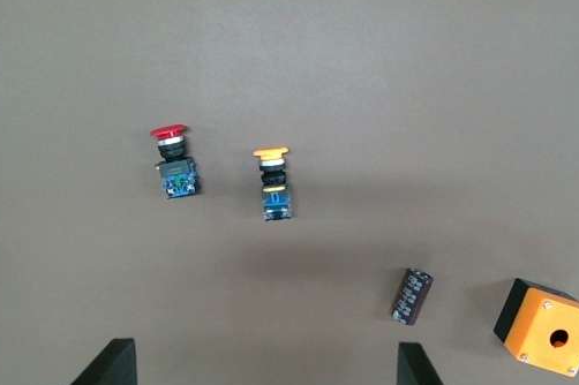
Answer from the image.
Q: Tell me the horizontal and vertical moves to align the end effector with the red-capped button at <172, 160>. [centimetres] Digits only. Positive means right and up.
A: [-12.8, +5.4]
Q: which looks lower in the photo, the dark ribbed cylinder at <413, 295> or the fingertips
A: the fingertips
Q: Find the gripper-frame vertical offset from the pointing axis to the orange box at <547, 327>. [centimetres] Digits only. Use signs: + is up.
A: -12.8
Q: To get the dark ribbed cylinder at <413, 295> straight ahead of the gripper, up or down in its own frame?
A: down
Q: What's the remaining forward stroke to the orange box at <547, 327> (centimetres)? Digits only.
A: 30.8
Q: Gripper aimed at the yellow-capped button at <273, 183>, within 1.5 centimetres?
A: no
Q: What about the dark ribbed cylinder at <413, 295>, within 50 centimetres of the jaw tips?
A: yes
